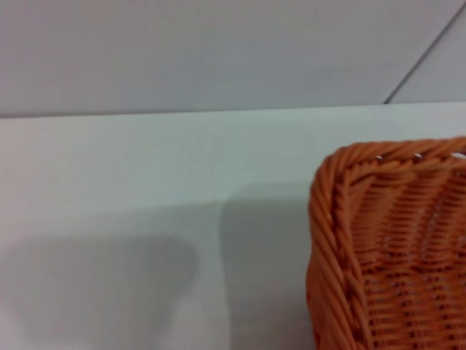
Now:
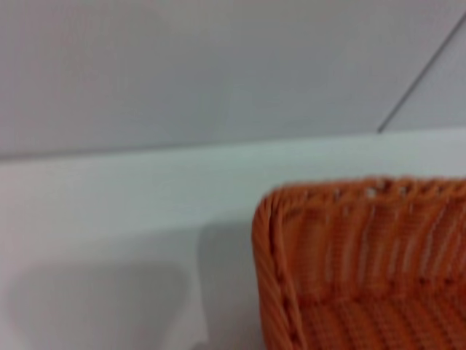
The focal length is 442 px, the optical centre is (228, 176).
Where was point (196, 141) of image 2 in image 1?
[170, 97]
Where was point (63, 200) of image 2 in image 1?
[14, 159]
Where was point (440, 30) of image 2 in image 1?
out of view
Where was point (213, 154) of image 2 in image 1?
[191, 115]
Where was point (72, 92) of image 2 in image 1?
[18, 28]
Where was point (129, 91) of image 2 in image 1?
[87, 30]
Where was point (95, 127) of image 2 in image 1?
[50, 74]
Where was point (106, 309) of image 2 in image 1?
[59, 284]
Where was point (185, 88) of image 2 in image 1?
[155, 30]
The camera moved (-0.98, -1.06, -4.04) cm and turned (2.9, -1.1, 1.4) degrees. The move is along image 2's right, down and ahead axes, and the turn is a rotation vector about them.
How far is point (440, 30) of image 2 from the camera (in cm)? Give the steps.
Same point in image 1: out of view, so can't triangulate
Depth ≈ 33.2 cm
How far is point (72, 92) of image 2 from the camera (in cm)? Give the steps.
Same point in image 1: (18, 28)
Lens distortion: small
With the camera's turn undone = (18, 28) rotated by (-2.9, 1.1, -1.4) degrees = (28, 59)
Shift in x = 28 - 72 = -44 px
Pixels from centre = 28 - 228 = -200 px
Depth = (focal length * move right - pixels from centre * move ahead) / shift = (442 * (-0.98) - (-200) * (-4.04)) / (-44) = (-433.16 - 808) / (-44) = -1241.16 / (-44) = 28.2 cm
